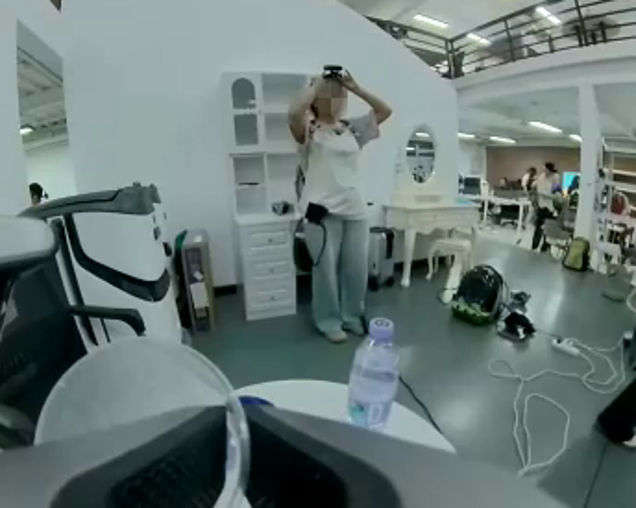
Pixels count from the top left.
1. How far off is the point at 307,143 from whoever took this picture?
Approximately 1.56m.
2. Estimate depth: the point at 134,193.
Close to 0.97m.
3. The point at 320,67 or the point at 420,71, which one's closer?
It's the point at 320,67.
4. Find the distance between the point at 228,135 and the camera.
1.95m from the camera.
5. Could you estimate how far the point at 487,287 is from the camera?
It's roughly 2.01m from the lens.
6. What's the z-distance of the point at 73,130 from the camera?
That's 1.56m.
